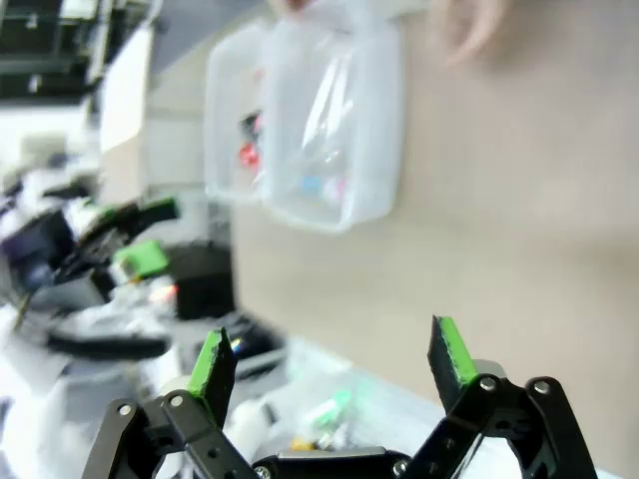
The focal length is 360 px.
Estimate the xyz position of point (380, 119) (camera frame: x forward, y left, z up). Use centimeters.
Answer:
(49.5, -8.7, 18.4)

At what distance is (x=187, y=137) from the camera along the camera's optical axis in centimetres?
225.6

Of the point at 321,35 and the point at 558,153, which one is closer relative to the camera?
the point at 558,153

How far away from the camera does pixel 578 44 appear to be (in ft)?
0.946

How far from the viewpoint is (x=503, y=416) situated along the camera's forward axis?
88 mm

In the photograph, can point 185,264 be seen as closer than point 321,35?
No

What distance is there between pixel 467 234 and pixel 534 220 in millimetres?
93

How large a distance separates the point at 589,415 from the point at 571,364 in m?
0.075

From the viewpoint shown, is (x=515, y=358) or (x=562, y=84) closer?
(x=562, y=84)

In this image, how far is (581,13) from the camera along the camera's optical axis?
27.3 centimetres

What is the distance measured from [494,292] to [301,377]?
673 millimetres

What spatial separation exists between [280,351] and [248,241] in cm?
159.4

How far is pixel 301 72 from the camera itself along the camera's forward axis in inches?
24.93

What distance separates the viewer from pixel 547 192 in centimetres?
35.3

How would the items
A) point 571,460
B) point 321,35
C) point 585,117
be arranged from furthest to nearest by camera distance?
point 321,35 → point 585,117 → point 571,460

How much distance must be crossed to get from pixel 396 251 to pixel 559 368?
28.5 cm

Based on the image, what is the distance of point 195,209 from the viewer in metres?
2.445

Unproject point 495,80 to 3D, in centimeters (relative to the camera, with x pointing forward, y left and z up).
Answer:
(37.8, -21.6, 20.5)

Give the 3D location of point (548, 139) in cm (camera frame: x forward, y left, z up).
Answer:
(34.2, -25.9, 12.2)

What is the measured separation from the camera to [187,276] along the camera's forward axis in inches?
70.72

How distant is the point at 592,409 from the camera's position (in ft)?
1.039

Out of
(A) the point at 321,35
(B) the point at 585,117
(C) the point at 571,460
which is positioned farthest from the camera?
(A) the point at 321,35

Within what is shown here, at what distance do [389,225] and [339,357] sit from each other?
27.6 cm
